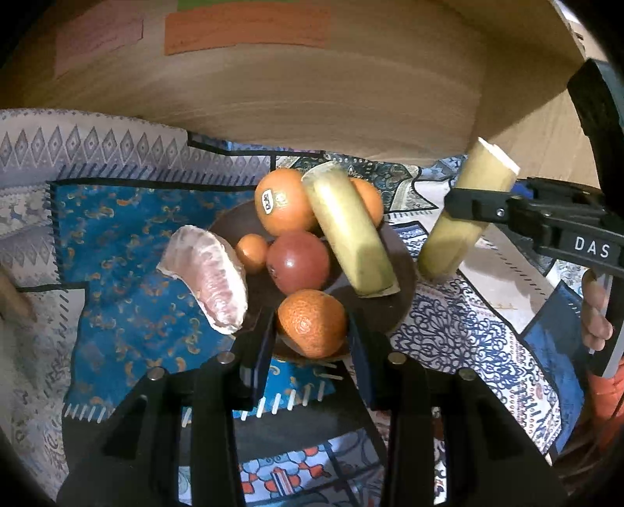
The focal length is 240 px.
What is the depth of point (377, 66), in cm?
25.0
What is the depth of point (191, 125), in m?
0.246
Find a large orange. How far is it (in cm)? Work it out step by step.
Position in the image: (311, 317)
Opposite edges: (289, 295), (340, 347)
Apparent size = sqrt((340 - 289)**2 + (347 - 295)**2) = 73 px
True size ~ 3.5 cm
Depth = focal length * true size / apparent size = 240 * 3.5 / 73 = 11.5 cm
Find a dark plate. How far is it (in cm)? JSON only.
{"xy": [384, 312], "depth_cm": 17.5}
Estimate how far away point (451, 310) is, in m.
0.191
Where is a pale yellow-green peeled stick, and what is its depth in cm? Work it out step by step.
Position in the image: (339, 208)
Opposite edges: (317, 165), (382, 295)
Apparent size = sqrt((382 - 317)**2 + (295 - 165)**2) = 145 px
True size ~ 11.0 cm
Depth = focal length * true size / apparent size = 240 * 11.0 / 145 = 18.2 cm
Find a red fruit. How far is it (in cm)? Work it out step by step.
Position in the image: (297, 257)
Opposite edges: (267, 267), (328, 256)
Apparent size = sqrt((328 - 267)**2 + (267 - 256)**2) = 62 px
True size ~ 4.6 cm
Depth = focal length * true size / apparent size = 240 * 4.6 / 62 = 17.8 cm
